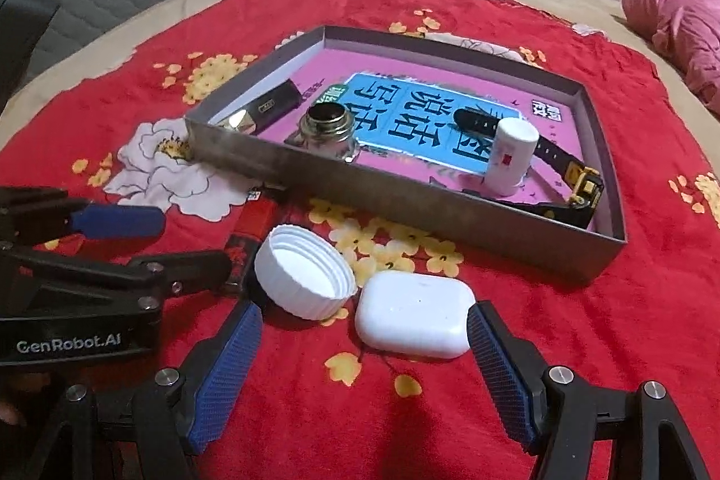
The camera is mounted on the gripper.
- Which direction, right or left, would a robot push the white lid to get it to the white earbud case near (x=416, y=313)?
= right
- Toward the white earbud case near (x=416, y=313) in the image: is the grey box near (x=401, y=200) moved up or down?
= down
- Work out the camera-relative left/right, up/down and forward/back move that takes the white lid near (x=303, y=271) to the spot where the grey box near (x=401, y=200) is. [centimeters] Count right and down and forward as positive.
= (4.8, -3.4, 3.8)
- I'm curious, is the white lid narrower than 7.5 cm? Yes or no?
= Yes.
